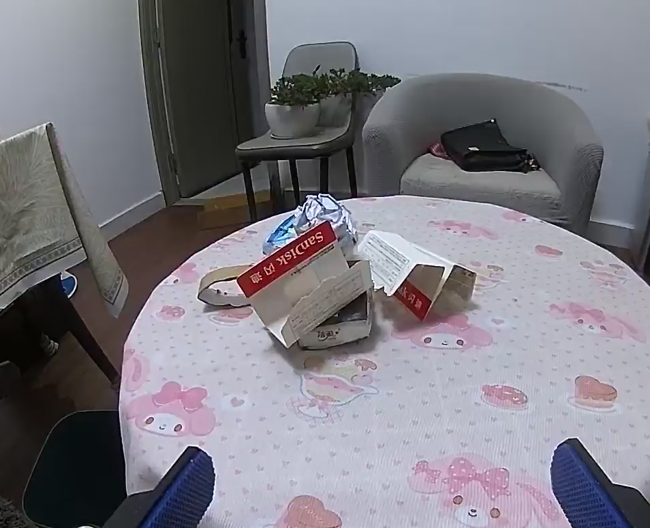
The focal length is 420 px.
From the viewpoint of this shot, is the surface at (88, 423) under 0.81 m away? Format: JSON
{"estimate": true}

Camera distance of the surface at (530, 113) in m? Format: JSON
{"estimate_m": 1.33}

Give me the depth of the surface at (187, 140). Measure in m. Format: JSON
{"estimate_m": 2.58}

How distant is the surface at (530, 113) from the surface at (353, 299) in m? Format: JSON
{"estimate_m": 1.39}

